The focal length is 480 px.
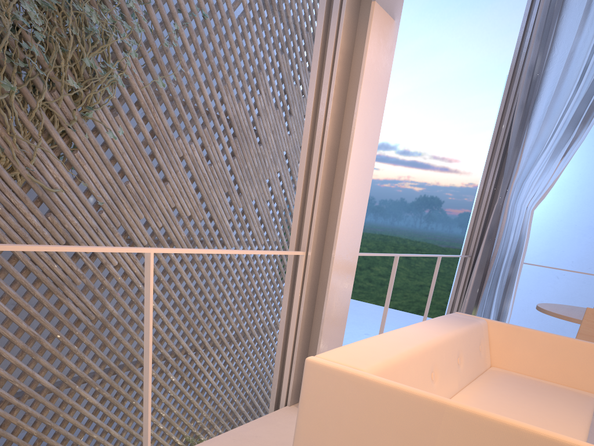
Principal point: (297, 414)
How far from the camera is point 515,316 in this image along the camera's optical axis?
8.51 m

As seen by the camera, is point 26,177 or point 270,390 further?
point 270,390

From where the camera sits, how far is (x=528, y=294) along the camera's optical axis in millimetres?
8304

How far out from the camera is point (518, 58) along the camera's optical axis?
2.52m

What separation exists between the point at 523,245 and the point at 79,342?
256 centimetres

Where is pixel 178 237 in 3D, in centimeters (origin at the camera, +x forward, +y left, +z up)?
(301, 75, 112)

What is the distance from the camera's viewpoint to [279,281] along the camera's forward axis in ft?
14.2

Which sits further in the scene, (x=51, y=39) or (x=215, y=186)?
(x=215, y=186)

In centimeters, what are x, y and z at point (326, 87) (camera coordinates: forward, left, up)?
(124, -8, 85)

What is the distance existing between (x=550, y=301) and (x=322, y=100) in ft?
26.8

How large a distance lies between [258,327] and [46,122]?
7.63 feet

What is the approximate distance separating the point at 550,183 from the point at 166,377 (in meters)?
2.63

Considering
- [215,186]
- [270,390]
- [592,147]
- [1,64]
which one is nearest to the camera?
[1,64]

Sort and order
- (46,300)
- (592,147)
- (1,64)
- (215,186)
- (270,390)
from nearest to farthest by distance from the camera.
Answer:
1. (1,64)
2. (46,300)
3. (215,186)
4. (270,390)
5. (592,147)

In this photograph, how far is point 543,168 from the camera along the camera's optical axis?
8.53ft

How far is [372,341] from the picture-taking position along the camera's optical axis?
41.9 inches

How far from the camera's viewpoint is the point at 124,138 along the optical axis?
8.02 feet

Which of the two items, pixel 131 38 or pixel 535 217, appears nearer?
pixel 131 38

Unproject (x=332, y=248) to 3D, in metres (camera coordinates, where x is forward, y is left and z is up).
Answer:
(1.42, -0.11, 0.50)

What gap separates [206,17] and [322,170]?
2172 mm

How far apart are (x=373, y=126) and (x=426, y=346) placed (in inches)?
25.9

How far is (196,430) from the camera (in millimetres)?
3826

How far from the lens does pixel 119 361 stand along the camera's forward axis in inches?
116
